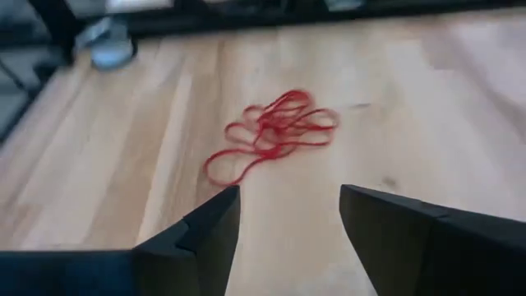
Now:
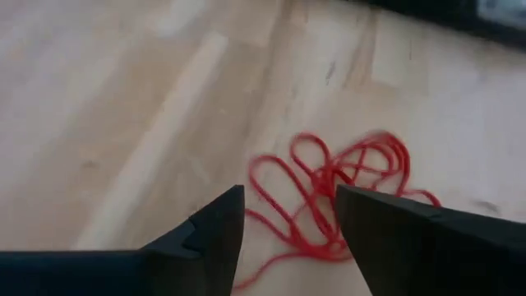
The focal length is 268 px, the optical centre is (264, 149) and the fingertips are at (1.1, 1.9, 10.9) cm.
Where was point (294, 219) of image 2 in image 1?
[254, 144]
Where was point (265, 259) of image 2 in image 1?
[245, 166]
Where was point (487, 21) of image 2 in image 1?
[337, 12]
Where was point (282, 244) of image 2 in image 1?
[252, 157]
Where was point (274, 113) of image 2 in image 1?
[229, 104]
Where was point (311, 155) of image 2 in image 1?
[255, 114]
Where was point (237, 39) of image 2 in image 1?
[197, 74]
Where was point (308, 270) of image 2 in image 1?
[269, 163]
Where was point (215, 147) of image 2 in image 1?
[203, 131]
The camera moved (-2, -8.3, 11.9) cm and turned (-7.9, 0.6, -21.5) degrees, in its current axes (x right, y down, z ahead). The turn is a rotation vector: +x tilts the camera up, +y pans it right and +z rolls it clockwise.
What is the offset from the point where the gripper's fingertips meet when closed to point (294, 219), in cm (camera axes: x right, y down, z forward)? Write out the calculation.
In image 1: (254, 144)
Lens distortion: small
Corrected for the turn = (254, 144) rotated by (7.9, -0.6, 21.5) degrees = (261, 104)
Shift in y = 104 - 219 = -115 px
Pixels from centre = 104 - 149 = -45 px
Depth = (focal length · move down - pixels from centre · move ahead) / shift = (268 · (-8.3) - (-45) · 11.9) / (-115) = (-2224.4 - (-535.5)) / (-115) = -1688.9 / (-115) = 14.7 cm
Right of the camera = (x - centre x) · depth / focal length = (294 - 264) · 14.7 / 268 = 1.6 cm
Down from the camera = (y - centre y) · depth / focal length = (219 - 149) · 14.7 / 268 = 3.8 cm
Offset = (right, down, depth) - fingertips = (1.6, 3.8, 14.7) - (1.1, 1.9, 10.9) = (0.5, 1.9, 3.8) cm
Between the fingers? no
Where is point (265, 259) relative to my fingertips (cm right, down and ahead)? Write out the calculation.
In image 1: (245, 166)
Lens distortion: small
Corrected for the turn = (245, 166) rotated by (7.9, -0.6, 21.5) degrees = (244, 121)
Shift in y = 121 - 259 = -138 px
Pixels from centre = 121 - 149 = -28 px
Depth = (focal length · move down - pixels from centre · move ahead) / shift = (268 · (-8.3) - (-28) · 11.9) / (-138) = (-2224.4 - (-333.2)) / (-138) = -1891.2 / (-138) = 13.7 cm
Right of the camera = (x - centre x) · depth / focal length = (265 - 264) · 13.7 / 268 = 0.1 cm
Down from the camera = (y - centre y) · depth / focal length = (259 - 149) · 13.7 / 268 = 5.6 cm
Offset = (right, down, depth) - fingertips = (0.1, 5.6, 13.7) - (1.1, 1.9, 10.9) = (-1.0, 3.7, 2.8) cm
Between the fingers? no
